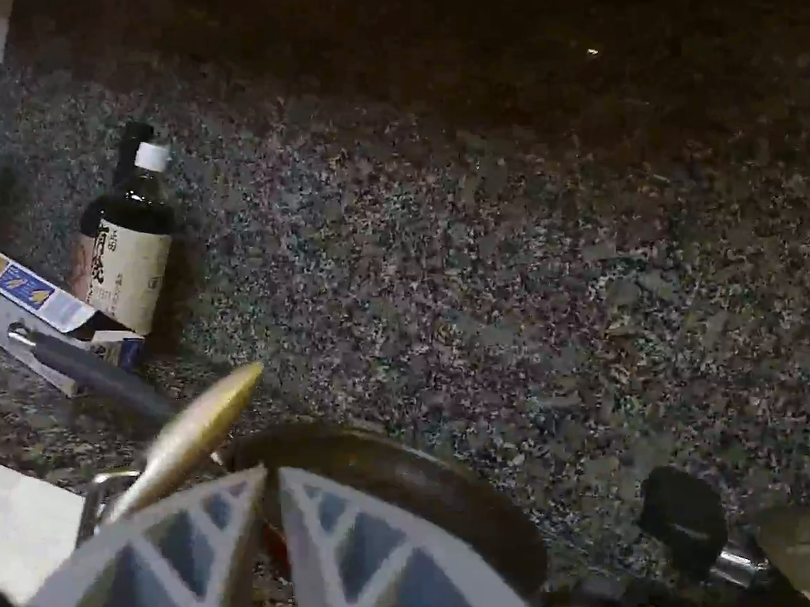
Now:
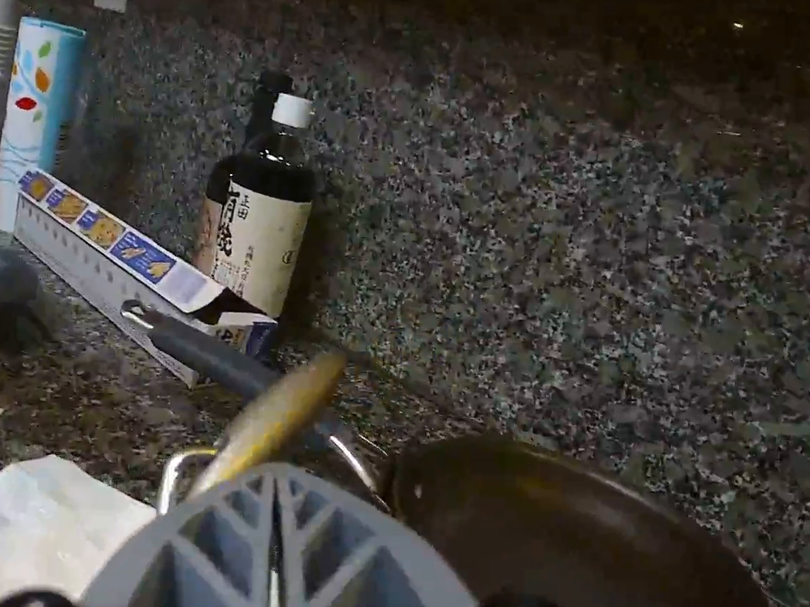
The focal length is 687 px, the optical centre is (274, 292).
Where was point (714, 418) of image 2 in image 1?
[501, 396]
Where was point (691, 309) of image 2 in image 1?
[478, 310]
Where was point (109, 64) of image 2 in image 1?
out of view
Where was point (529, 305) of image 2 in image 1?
[355, 313]
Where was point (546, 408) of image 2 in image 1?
[373, 398]
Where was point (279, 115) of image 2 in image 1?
[141, 161]
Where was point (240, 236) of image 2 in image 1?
[110, 266]
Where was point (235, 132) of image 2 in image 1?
[106, 173]
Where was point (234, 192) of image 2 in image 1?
[104, 227]
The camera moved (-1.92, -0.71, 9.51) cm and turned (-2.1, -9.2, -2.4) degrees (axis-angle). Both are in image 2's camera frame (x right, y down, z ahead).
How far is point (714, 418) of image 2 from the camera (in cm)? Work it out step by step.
Match in image 1: (501, 396)
Lens distortion: too large to triangulate
Estimated depth ≈ 42.1 cm
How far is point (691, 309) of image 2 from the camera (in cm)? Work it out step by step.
Match in image 1: (478, 310)
Lens distortion: too large to triangulate
Estimated depth ≈ 43.0 cm
